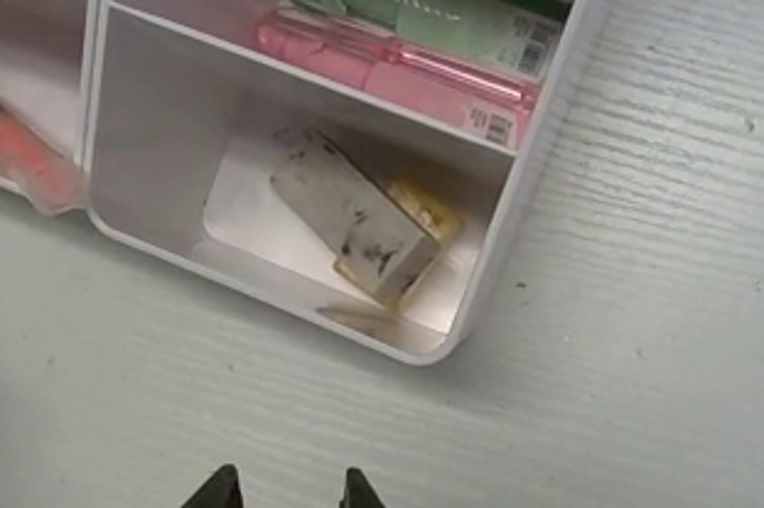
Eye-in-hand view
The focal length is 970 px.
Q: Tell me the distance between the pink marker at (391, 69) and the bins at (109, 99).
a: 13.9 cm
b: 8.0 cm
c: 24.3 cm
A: b
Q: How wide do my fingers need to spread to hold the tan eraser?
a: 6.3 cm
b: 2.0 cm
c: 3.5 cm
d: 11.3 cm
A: b
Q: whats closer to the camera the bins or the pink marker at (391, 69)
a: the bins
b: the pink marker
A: a
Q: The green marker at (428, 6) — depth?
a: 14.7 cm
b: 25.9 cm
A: b
